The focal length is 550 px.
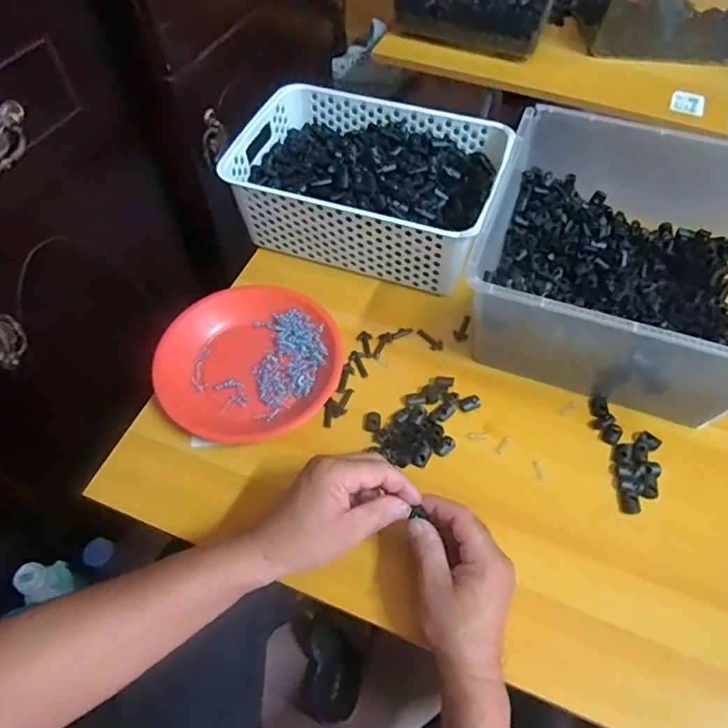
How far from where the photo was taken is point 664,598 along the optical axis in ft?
1.553

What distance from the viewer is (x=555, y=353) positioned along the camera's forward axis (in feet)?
1.837

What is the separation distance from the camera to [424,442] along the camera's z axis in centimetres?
54.2

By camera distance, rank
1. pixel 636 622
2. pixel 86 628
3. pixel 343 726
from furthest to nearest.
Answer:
1. pixel 343 726
2. pixel 636 622
3. pixel 86 628

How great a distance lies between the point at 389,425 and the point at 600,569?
23.2cm

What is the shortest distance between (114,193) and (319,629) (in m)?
0.687

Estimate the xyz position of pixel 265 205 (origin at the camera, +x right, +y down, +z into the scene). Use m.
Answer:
(-0.111, -0.180, 0.625)

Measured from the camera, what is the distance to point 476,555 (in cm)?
41.9

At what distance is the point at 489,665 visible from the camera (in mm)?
397

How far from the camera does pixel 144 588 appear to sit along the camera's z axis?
1.297ft

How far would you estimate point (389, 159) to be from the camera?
2.181 ft

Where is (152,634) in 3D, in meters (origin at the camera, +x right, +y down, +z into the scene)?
(-0.150, 0.192, 0.391)

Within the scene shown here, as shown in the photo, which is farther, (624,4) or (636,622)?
(624,4)

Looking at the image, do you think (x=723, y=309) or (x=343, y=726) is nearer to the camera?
(x=723, y=309)

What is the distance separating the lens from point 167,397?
0.571m

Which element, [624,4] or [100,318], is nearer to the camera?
[100,318]

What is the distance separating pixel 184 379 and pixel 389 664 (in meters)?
0.551

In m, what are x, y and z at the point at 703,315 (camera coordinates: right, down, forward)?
(0.373, -0.053, 0.605)

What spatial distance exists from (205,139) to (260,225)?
149 mm

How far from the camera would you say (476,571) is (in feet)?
1.362

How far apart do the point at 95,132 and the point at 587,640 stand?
0.709m

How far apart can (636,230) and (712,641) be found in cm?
45.2

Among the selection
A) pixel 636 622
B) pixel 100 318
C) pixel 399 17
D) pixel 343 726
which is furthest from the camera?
pixel 399 17
